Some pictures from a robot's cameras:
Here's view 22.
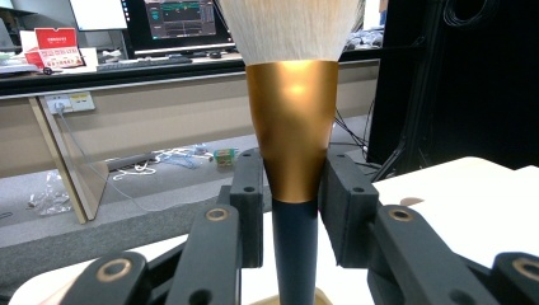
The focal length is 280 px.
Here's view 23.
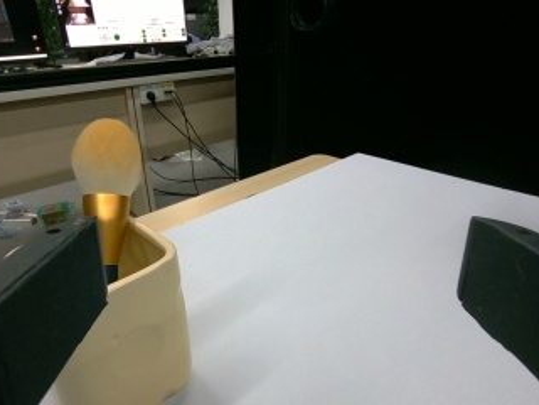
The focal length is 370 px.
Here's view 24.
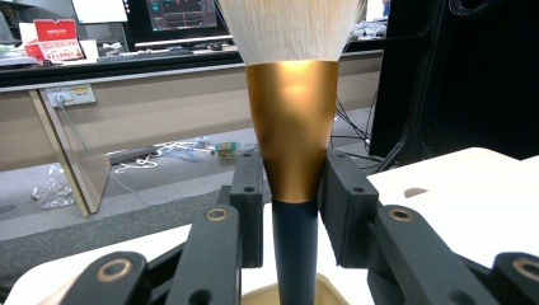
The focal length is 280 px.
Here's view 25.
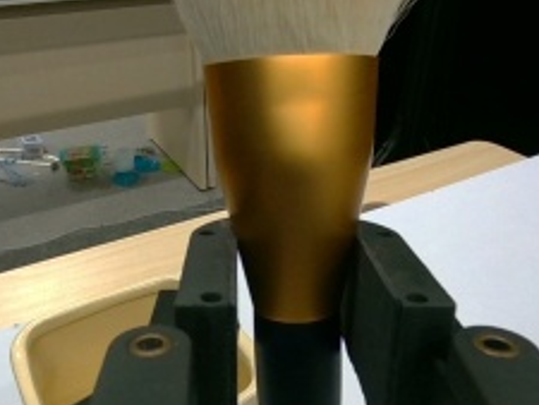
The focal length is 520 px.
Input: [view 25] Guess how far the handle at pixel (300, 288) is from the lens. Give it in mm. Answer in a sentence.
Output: It's 85 mm away.
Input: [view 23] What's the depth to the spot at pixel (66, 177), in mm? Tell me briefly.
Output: Close to 1449 mm.
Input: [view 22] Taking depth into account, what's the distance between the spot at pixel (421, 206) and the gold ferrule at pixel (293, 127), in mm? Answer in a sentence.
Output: The distance is about 412 mm.
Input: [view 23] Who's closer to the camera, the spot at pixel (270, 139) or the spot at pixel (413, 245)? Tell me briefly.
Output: Going with the spot at pixel (413, 245).
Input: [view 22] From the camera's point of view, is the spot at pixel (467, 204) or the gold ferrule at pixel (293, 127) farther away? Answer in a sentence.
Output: The spot at pixel (467, 204) is the more distant one.
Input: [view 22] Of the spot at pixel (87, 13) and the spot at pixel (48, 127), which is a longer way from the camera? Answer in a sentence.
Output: The more distant is the spot at pixel (87, 13).
